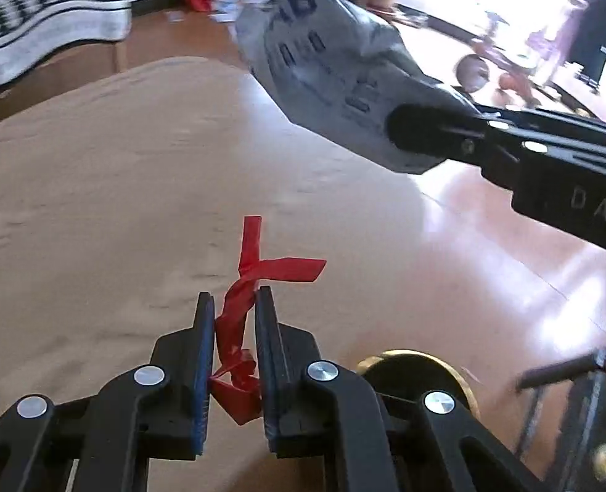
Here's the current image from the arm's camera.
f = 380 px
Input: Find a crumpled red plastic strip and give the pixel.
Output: <246, 294>
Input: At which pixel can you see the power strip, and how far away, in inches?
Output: Not in the image.
